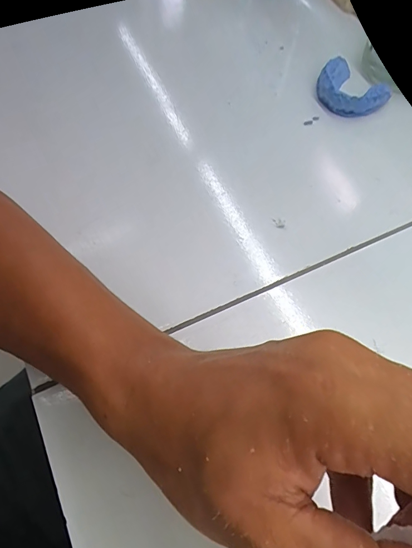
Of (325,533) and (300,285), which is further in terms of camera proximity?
(300,285)

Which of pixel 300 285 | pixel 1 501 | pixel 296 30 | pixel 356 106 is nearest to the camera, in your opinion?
pixel 300 285

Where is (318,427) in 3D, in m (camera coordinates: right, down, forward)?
(0.033, 0.045, 0.110)

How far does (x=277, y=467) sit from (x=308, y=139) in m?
0.66

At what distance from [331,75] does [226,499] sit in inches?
13.51

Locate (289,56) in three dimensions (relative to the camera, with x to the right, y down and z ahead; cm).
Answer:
(10.9, -28.2, 48.5)

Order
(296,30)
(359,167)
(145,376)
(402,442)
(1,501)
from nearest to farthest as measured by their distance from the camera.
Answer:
(402,442) → (145,376) → (1,501) → (296,30) → (359,167)

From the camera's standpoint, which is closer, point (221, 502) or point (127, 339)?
point (221, 502)

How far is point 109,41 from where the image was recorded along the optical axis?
47.9 cm

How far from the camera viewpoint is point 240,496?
121 millimetres

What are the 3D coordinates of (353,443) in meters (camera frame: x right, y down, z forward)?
(0.042, 0.048, 0.106)

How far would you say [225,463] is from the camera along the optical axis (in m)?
0.12

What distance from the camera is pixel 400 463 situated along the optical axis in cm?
10.1

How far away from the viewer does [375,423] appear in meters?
0.10

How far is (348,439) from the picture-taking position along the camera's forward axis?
0.349 ft

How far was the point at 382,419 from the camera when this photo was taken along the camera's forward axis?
0.10 meters

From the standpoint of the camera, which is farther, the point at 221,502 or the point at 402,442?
the point at 221,502

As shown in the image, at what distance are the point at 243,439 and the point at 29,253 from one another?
0.490ft

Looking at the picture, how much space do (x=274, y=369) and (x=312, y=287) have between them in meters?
0.15

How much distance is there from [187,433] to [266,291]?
0.14 metres

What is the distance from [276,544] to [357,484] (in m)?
0.06

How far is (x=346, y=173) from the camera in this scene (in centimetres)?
75.3

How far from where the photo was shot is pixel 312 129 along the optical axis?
65.3cm
